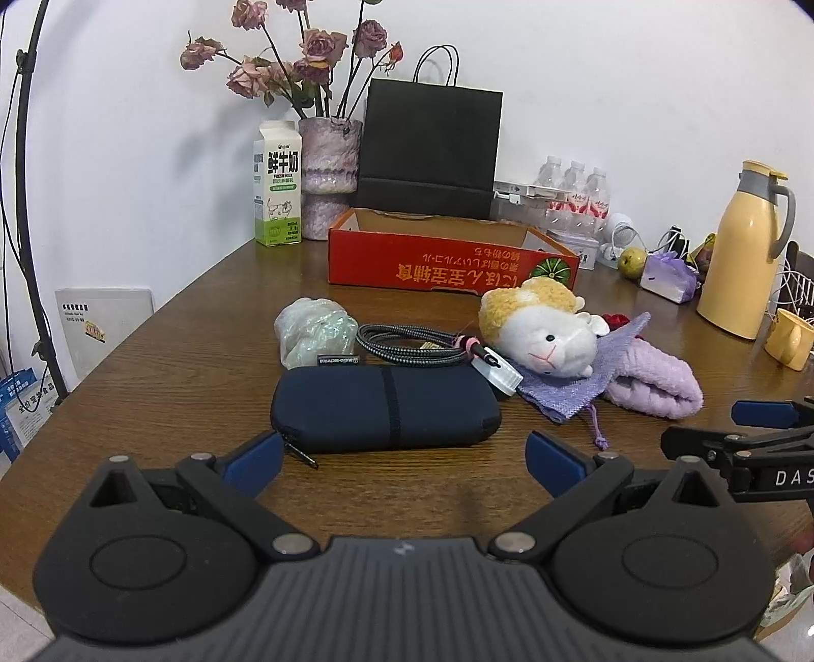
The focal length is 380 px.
Input: Switching this landscape shot to portrait by rotating it 90 degrees to the left, is the yellow-and-white plush toy below or above the navy pouch?
Output: Above
Input: If the camera turned toward the yellow-and-white plush toy and badly overshot, from which edge of the view would the yellow-and-white plush toy leave, left or right?
Output: Left
